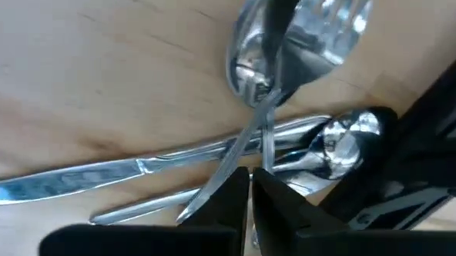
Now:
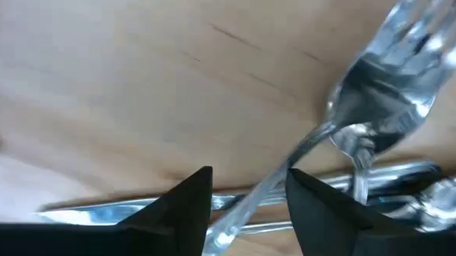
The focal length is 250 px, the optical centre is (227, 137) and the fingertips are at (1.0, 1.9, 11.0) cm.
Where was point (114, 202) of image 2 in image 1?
[32, 174]
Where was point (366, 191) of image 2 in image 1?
[273, 146]
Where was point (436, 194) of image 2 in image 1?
[337, 143]
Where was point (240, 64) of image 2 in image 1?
[142, 26]
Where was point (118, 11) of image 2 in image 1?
out of view
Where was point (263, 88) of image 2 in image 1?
[167, 48]
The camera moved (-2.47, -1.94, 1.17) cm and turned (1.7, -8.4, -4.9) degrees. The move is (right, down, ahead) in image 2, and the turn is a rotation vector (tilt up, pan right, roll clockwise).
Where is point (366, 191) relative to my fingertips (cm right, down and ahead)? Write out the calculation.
In image 1: (273, 146)
Lens distortion: small
Without the rotation = (273, 146) rotated by (-1.7, 8.4, 4.9) degrees = (311, 160)
Shift in x = 311 - 366 = -55 px
Pixels from centre = 311 - 227 = 84 px
Depth = (focal length * move right - pixels from centre * move ahead) / shift = (250 * (-2.47) - 84 * 1.17) / (-55) = (-617.5 - 98.28) / (-55) = -715.78 / (-55) = 13.0 cm
Right of the camera = (x - centre x) * depth / focal length = (366 - 227) * 13.0 / 250 = 7.2 cm
Down from the camera = (y - centre y) * depth / focal length = (191 - 137) * 13.0 / 250 = 2.8 cm
From the fingertips = (right, down, depth) - fingertips = (7.2, 2.8, 13.0) - (1.0, 1.9, 11.0) = (6.2, 0.9, 2.0) cm
Is that point where the fingertips would close? no
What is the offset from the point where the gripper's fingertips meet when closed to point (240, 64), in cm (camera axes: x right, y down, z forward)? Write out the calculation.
In image 1: (142, 26)
Lens distortion: small
Without the rotation = (142, 26) rotated by (-1.7, 8.4, 4.9) degrees = (191, 33)
Shift in x = 191 - 240 = -49 px
Pixels from centre = 191 - 227 = -36 px
Depth = (focal length * move right - pixels from centre * move ahead) / shift = (250 * (-2.47) - (-36) * 1.17) / (-49) = (-617.5 - (-42.12)) / (-49) = -575.38 / (-49) = 11.7 cm
Right of the camera = (x - centre x) * depth / focal length = (240 - 227) * 11.7 / 250 = 0.6 cm
Down from the camera = (y - centre y) * depth / focal length = (64 - 137) * 11.7 / 250 = -3.4 cm
From the fingertips = (right, down, depth) - fingertips = (0.6, -3.4, 11.7) - (1.0, 1.9, 11.0) = (-0.4, -5.3, 0.7) cm
Is that point where the fingertips would close? no
